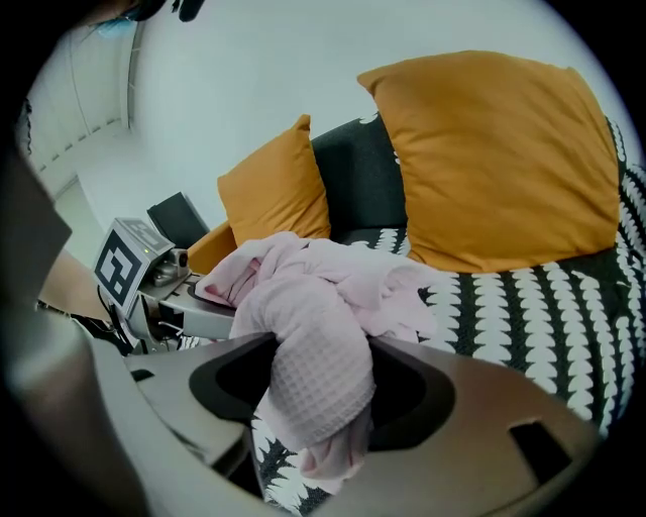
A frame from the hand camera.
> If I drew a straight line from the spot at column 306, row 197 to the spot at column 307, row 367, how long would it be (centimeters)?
~33.6 cm
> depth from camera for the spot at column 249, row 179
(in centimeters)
~37.9 cm
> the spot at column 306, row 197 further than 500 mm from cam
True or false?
false
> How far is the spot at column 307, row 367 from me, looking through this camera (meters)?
~0.069 m
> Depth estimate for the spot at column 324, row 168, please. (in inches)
~15.7 in
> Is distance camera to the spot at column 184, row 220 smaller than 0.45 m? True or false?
false
